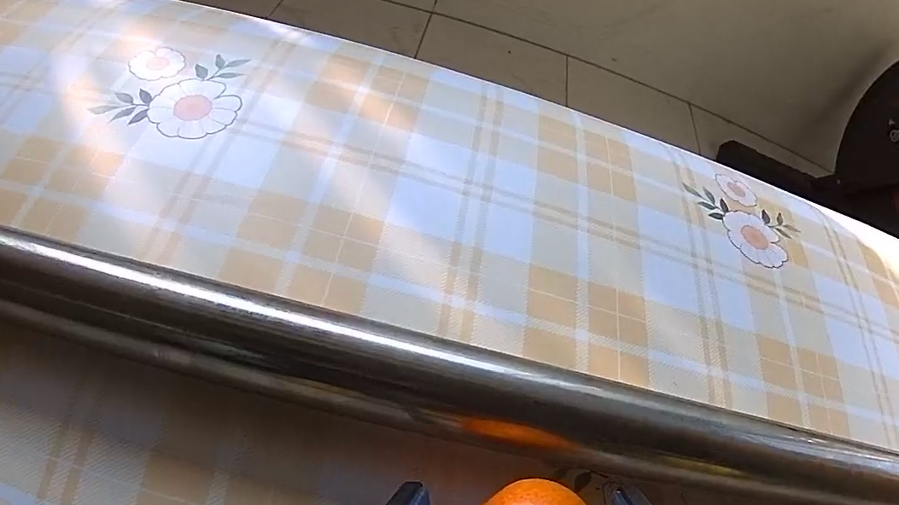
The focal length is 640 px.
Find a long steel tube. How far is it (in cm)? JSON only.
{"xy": [155, 315], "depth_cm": 15.3}
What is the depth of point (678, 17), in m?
1.150
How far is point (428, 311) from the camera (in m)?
0.214
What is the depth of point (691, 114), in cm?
132.4
